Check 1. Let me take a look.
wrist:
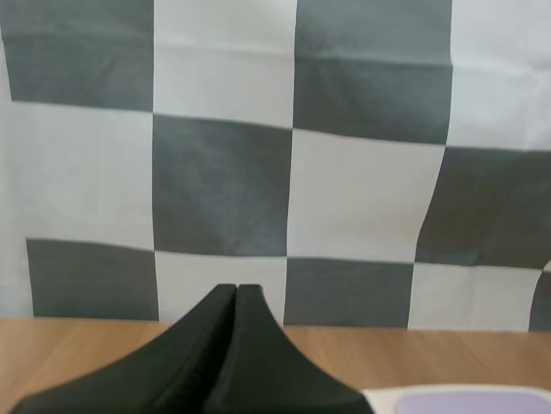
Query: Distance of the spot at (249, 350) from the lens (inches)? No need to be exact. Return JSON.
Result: {"value_in": 3}
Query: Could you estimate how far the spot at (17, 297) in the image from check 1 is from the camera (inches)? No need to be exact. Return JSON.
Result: {"value_in": 18}
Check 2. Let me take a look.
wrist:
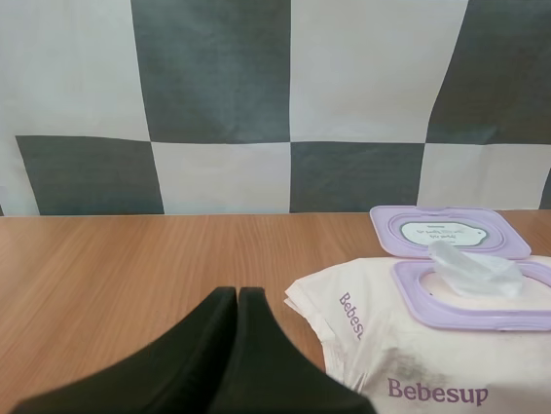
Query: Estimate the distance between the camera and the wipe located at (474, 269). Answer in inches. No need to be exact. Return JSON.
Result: {"value_in": 10}
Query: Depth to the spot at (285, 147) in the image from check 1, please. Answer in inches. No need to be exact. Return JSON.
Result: {"value_in": 16}
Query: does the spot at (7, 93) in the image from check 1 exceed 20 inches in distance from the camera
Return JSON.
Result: {"value": false}
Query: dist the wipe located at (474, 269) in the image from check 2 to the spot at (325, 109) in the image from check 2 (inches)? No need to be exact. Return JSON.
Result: {"value_in": 9}
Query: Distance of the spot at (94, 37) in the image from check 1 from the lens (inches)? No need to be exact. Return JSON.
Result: {"value_in": 15}
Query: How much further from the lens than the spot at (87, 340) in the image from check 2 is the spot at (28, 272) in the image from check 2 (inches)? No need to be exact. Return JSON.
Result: {"value_in": 3}
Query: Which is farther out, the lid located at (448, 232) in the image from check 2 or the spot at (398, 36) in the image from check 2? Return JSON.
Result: {"value": "spot at (398, 36) in the image from check 2"}
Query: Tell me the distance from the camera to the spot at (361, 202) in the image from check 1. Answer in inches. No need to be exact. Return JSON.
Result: {"value_in": 17}
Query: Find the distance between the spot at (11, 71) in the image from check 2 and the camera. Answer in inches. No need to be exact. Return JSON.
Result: {"value_in": 15}
